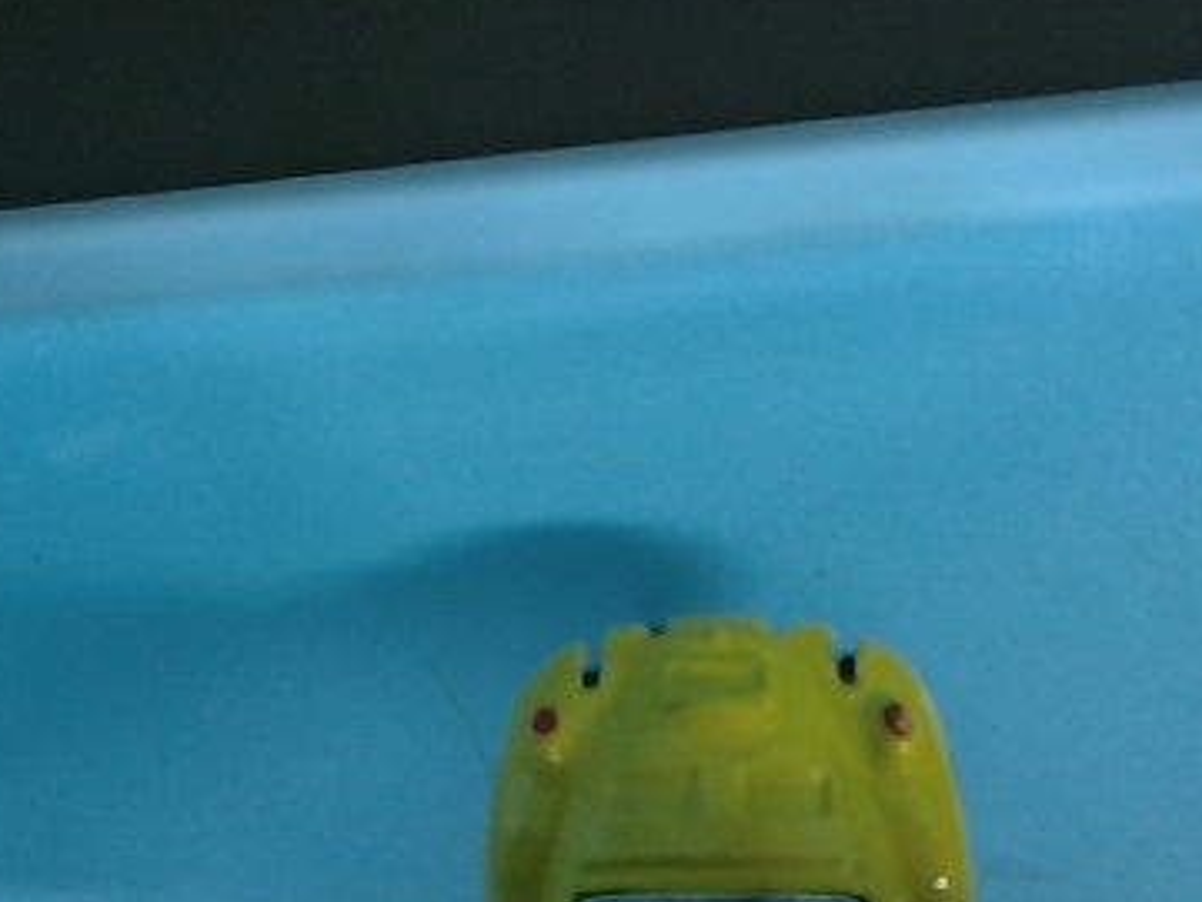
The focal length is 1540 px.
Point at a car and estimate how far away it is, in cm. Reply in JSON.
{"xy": [722, 846], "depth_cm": 12.4}
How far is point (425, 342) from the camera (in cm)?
17.5
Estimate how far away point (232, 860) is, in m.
0.188
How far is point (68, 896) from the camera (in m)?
0.190
